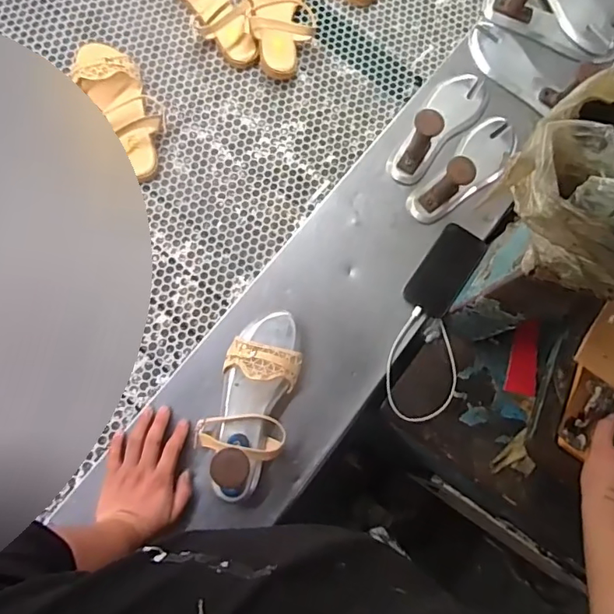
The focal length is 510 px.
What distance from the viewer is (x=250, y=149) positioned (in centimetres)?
84.7

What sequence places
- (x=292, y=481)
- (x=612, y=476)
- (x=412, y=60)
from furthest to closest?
(x=412, y=60) → (x=292, y=481) → (x=612, y=476)

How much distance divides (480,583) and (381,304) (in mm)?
1017

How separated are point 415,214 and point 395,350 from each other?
0.731 feet

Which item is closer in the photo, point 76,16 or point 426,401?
point 426,401

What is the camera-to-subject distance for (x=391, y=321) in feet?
2.558

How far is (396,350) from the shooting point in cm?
76.9

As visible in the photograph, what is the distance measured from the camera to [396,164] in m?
0.830

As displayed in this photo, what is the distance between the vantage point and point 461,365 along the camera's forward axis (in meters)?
0.785

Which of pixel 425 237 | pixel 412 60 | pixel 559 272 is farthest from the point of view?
pixel 412 60

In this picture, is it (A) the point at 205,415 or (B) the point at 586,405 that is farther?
(A) the point at 205,415

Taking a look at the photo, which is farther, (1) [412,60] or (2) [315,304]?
(1) [412,60]

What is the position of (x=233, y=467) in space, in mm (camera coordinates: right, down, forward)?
(-88, 190, 615)

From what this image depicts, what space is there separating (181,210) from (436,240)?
0.407 meters

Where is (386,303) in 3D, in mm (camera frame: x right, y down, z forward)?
(122, -6, 786)

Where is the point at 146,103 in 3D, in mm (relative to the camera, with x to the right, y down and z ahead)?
(-258, -329, 832)

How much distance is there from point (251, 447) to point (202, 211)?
0.375m

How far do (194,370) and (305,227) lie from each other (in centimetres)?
27.1

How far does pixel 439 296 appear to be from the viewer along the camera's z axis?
0.795 metres

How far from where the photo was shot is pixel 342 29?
2.997 ft

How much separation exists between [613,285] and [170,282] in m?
0.586

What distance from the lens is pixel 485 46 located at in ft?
2.928

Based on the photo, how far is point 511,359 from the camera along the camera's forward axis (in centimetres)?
81.5
